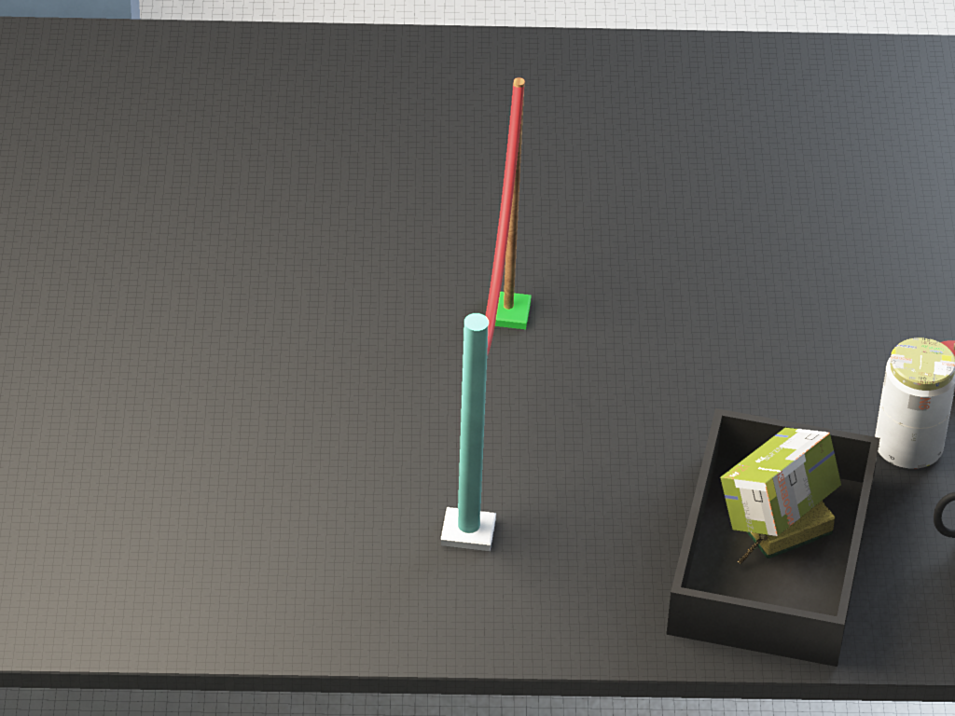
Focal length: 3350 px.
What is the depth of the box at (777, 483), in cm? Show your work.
Actual size ~ 15.4 cm
Edges: (730, 520), (831, 443)
Apparent size = sqrt((831 - 730)**2 + (520 - 443)**2) = 127 px
Distance = focal length * actual size / apparent size = 3350 * 15.4 / 127 = 406.2 cm
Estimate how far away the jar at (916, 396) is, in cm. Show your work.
Actual size ~ 16.4 cm
Edges: (905, 467), (926, 338)
Apparent size = sqrt((926 - 905)**2 + (467 - 338)**2) = 131 px
Distance = focal length * actual size / apparent size = 3350 * 16.4 / 131 = 419.4 cm
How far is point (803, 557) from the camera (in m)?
3.955
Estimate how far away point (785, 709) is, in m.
4.728
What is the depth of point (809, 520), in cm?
395.4
